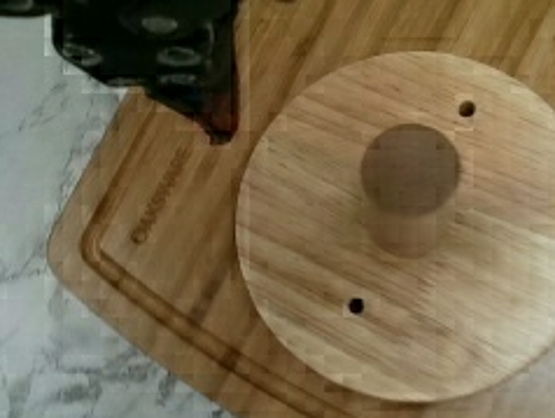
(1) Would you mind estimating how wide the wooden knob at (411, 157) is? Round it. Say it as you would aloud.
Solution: three centimetres
